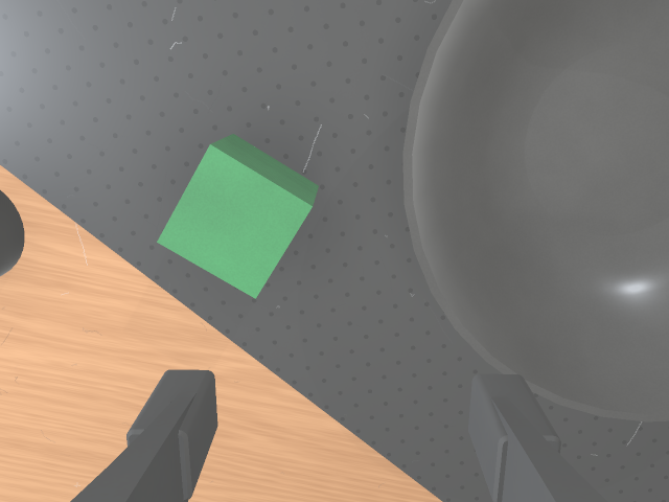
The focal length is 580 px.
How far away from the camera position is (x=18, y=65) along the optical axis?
0.238 meters

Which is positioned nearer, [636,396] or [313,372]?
[636,396]

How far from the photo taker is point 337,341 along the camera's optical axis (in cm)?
27.0

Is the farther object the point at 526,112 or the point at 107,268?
the point at 107,268

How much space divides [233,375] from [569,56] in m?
0.203

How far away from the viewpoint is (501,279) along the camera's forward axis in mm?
234

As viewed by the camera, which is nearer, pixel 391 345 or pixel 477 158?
pixel 477 158

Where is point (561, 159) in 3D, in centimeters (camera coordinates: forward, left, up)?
(23.9, -9.5, 3.8)

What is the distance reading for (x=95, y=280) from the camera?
0.870 ft

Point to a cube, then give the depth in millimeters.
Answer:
[238,213], 210 millimeters

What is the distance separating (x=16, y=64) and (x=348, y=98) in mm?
138

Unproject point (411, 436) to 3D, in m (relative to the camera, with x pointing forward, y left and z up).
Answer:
(0.284, -0.038, -0.091)

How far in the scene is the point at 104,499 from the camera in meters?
0.061

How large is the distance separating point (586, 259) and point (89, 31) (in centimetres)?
22.9

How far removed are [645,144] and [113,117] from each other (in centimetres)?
22.2

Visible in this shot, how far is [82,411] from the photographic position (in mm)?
285

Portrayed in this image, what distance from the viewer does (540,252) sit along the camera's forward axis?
24.6cm

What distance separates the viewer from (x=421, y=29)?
0.230 metres
